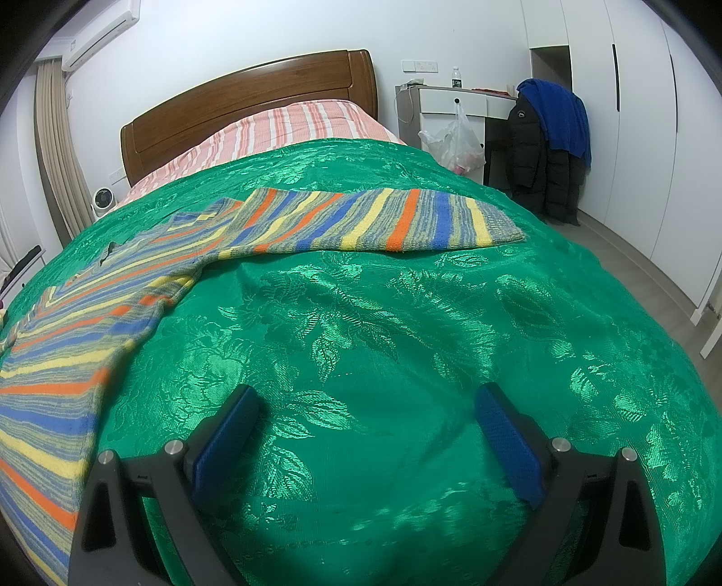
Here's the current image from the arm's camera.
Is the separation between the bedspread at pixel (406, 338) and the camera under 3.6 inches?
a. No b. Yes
a
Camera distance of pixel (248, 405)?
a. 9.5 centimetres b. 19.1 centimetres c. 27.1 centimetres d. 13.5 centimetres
a
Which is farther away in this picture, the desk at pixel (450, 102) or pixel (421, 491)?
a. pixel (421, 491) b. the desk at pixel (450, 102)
b
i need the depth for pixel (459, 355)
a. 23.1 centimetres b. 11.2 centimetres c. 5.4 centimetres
b
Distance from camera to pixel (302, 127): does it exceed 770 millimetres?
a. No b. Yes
b
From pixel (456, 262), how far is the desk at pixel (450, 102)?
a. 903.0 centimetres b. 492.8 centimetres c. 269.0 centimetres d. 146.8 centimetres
d
